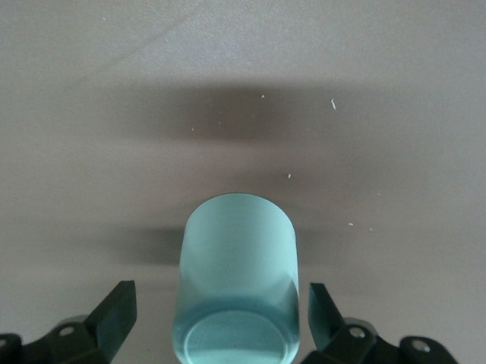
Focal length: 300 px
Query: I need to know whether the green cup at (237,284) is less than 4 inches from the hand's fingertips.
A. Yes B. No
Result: A. Yes
